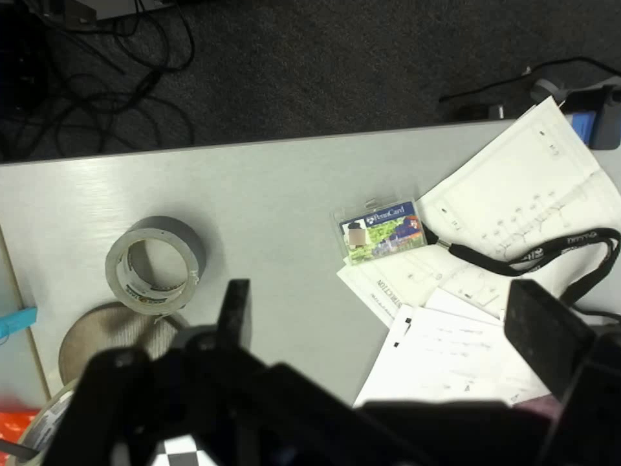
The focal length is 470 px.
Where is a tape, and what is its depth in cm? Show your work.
Position in the image: (152, 299)
Edges: (133, 309), (178, 220)
Size in the image = √((178 − 133)² + (309 − 220)²) = 100 px
Real size ≈ 11.2 cm
Distance from the camera = focal length × real size / size in the image = 470 × 11.2 / 100 = 52.6 cm
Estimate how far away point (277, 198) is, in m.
0.54
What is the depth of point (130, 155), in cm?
53.2
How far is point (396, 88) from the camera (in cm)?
125.3
